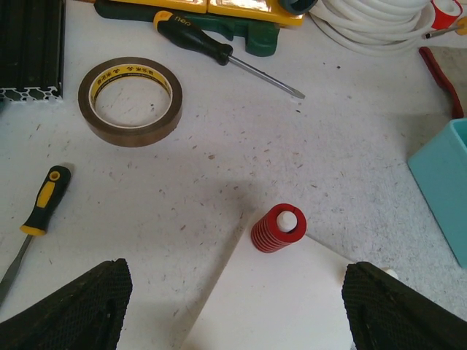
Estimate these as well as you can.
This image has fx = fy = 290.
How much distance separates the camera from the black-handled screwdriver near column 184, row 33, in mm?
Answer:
The estimated depth of the black-handled screwdriver near column 184, row 33 from the camera is 321mm.
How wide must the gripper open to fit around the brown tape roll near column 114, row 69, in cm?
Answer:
The span of the brown tape roll near column 114, row 69 from edge to edge is 9.7cm.
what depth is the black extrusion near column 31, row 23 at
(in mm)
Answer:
Relative to the camera, the black extrusion near column 31, row 23 sits at a depth of 296mm.
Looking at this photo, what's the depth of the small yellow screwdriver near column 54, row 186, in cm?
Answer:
Seen from the camera, the small yellow screwdriver near column 54, row 186 lies at a depth of 23.8cm.
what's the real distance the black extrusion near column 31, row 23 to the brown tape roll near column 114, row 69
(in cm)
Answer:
The actual distance between the black extrusion near column 31, row 23 and the brown tape roll near column 114, row 69 is close to 10.1cm.
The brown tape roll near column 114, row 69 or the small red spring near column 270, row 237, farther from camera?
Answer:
Out of the brown tape roll near column 114, row 69 and the small red spring near column 270, row 237, the one further from the camera is the brown tape roll.
